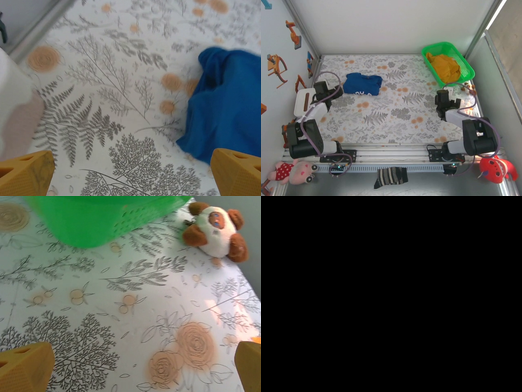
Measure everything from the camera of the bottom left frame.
<question>Tell me how to nudge the arm so it's aiming right at the green basket at pixel column 88, row 220.</question>
<answer>4.0 centimetres left and 5.7 centimetres up</answer>
<question>Tell me if the tool tip is pointed at the small brown-and-white plush toy at pixel column 216, row 226 with no more than 5 centimetres of miss. (Y/N)</question>
<answer>N</answer>
<question>After going 4 centimetres forward, am I still short of the green basket at pixel column 88, row 220? (Y/N)</question>
<answer>Y</answer>
<question>Approach-axis distance from fingertips to the small brown-and-white plush toy at pixel column 216, row 226, please.</question>
<answer>~15.8 centimetres</answer>
